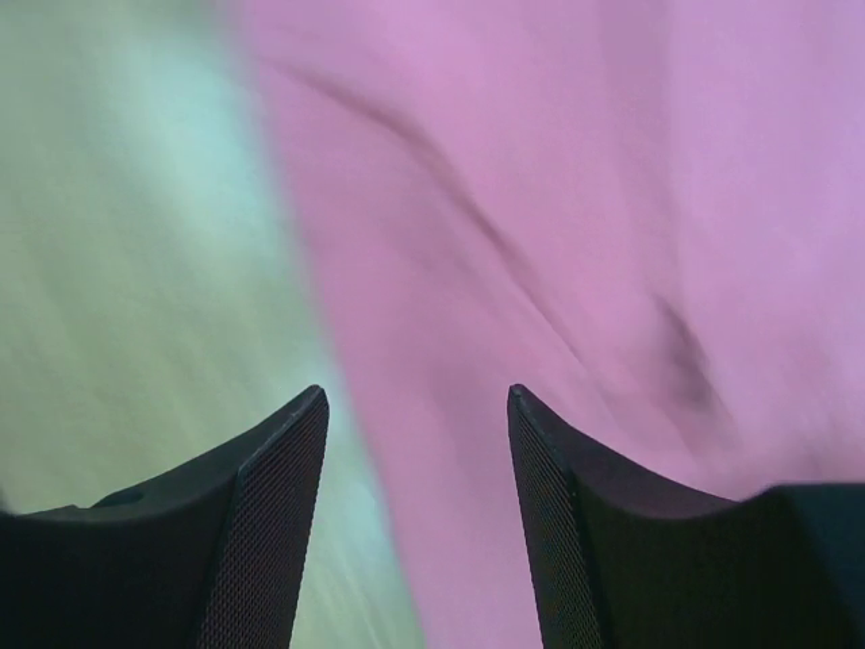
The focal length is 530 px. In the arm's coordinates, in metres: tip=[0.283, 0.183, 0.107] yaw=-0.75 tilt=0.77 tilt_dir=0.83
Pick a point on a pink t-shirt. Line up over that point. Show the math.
Pink t-shirt: at (589, 202)
Where the gripper would land: (423, 353)
Error right in the picture ≈ 0.072 m
Error up in the picture ≈ 0.065 m
Picture right, in the arm's axes = (cos(yaw), sin(yaw)) = (cos(-0.75), sin(-0.75)) = (0.732, -0.682)
Picture up, in the arm's axes = (-sin(yaw), cos(yaw)) = (0.682, 0.732)
Move = error right * picture right + error up * picture up = 0.072 * (0.732, -0.682) + 0.065 * (0.682, 0.732) = (0.097, -0.002) m
Target = tip + move = (0.283, 0.183) + (0.097, -0.002) = (0.380, 0.181) m
Distance to move = sqrt(0.097^2 + (-0.002)^2) = 0.097 m
Lined up before the move (within 0.02 m)? 0.097 >= 0.02, so no
